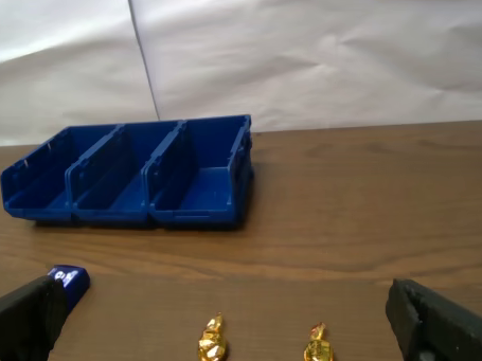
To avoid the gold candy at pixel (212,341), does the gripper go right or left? right
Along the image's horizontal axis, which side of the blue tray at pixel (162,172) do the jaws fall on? right
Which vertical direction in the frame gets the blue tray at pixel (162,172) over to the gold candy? down
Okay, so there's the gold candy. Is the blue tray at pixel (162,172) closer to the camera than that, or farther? farther
